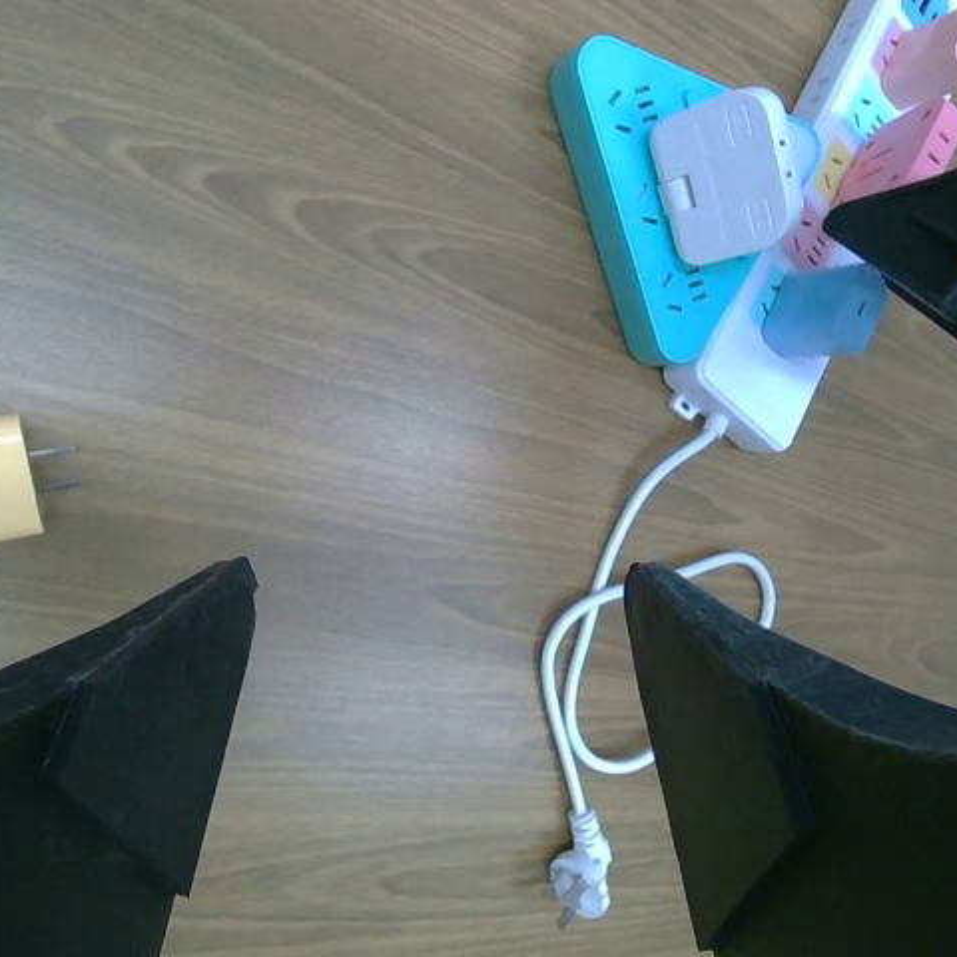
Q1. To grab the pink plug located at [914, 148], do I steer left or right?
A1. Right.

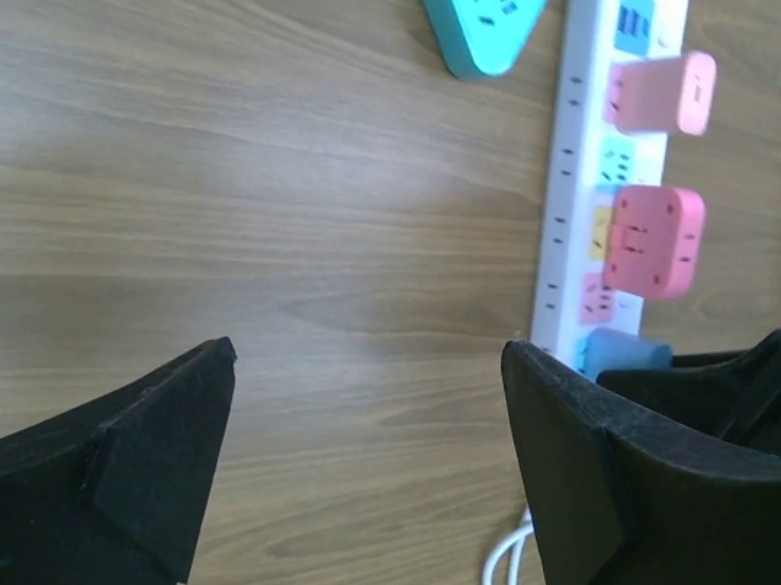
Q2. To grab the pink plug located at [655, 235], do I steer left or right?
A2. Right.

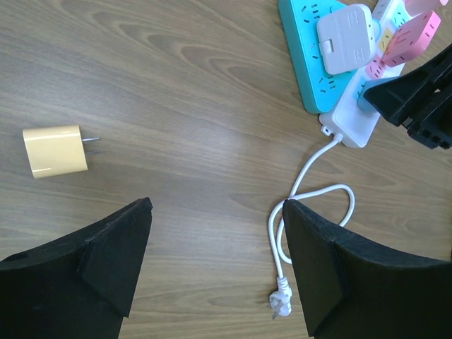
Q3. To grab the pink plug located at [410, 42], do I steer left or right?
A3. Right.

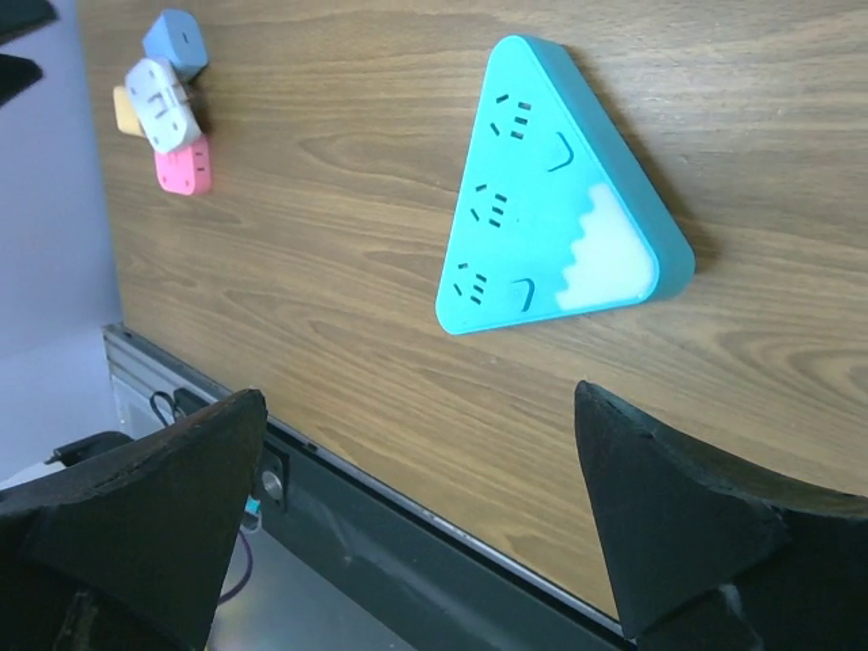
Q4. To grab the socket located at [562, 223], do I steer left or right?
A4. Right.

